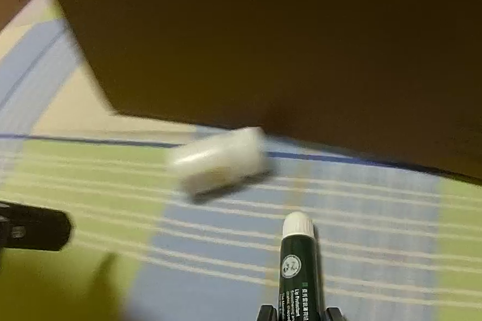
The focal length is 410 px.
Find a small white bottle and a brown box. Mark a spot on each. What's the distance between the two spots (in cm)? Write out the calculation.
Small white bottle: at (208, 164), depth ~ 20.0 cm
Brown box: at (379, 37), depth ~ 14.7 cm
Gap in the image plane ~ 9.0 cm
Depth gap = 20.0 - 14.7 = 5.3 cm
Straight-line distance = sqrt(gap in the image plane**2 + depth gap**2) = sqrt(9.0**2 + 5.3**2) = 10.4 cm
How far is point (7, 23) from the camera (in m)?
0.82
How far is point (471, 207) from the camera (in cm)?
19.7
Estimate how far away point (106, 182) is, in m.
0.23
